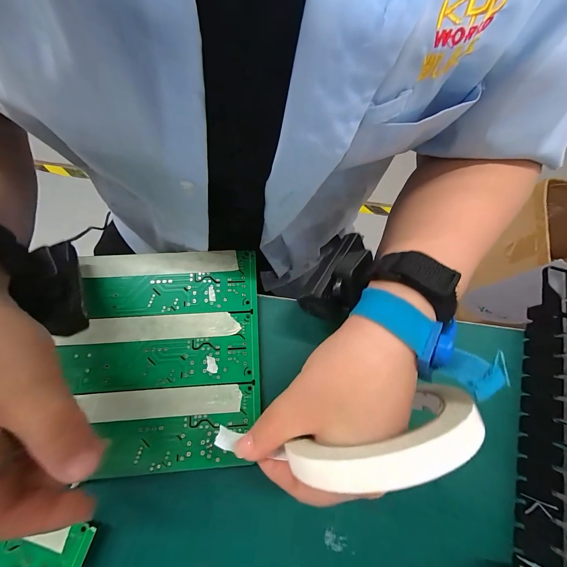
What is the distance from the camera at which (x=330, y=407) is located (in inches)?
4.83

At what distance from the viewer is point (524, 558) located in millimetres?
176

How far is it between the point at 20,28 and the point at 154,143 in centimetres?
6.0

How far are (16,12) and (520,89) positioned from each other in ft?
0.852

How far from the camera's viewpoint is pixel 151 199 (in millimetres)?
187

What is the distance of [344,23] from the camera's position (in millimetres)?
104

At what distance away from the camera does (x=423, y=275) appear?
14.2 centimetres

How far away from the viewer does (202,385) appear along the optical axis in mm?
205

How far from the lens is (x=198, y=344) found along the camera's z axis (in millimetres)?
214

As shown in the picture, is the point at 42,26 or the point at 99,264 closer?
the point at 42,26

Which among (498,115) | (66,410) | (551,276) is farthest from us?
(551,276)

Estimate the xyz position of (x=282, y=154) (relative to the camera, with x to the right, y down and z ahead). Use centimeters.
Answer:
(-0.1, -7.0, 13.9)

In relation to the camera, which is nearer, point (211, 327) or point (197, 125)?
point (197, 125)

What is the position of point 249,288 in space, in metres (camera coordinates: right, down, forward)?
(-0.031, 0.004, 0.229)

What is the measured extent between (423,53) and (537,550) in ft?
1.020

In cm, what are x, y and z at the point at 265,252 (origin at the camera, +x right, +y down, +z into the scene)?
(-1.9, -3.2, 26.6)

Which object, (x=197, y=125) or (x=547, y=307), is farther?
(x=547, y=307)

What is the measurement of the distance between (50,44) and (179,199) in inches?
3.43

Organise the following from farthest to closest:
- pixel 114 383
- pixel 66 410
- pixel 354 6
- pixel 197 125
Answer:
1. pixel 114 383
2. pixel 197 125
3. pixel 66 410
4. pixel 354 6

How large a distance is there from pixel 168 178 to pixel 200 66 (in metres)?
0.062

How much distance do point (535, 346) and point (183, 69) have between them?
0.319 m

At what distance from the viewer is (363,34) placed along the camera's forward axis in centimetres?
10.8

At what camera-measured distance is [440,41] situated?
12.4 centimetres
